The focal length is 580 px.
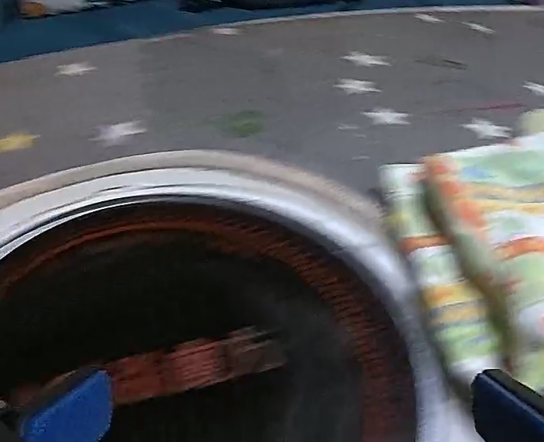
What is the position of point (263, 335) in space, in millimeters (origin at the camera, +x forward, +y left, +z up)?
(221, 3, -44)

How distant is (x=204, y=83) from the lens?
0.370m

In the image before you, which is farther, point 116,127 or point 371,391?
point 116,127

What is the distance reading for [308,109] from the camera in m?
0.345

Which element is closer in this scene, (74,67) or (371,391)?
(371,391)

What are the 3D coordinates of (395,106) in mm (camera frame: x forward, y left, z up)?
(350, -76, 71)

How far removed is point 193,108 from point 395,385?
0.212 m

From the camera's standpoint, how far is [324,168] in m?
0.299

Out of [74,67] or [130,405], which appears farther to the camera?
[74,67]

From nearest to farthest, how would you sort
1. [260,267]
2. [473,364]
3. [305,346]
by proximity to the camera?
[473,364], [305,346], [260,267]

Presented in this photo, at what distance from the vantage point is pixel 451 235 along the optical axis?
232 mm

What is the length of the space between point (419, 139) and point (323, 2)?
3.404 feet

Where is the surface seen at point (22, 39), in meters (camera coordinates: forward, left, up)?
(1.125, 0.538, 0.391)

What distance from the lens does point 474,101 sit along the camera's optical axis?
0.360 meters

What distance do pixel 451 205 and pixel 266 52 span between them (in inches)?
8.65

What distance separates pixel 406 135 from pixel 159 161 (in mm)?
139

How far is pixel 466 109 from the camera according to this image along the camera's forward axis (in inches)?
13.89

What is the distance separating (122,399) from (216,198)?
117 millimetres

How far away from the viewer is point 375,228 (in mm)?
266

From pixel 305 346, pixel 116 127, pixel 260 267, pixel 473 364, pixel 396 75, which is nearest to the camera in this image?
pixel 473 364

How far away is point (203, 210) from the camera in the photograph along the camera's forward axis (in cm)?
27.7

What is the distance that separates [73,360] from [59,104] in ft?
0.654

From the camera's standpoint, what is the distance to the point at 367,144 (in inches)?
12.53
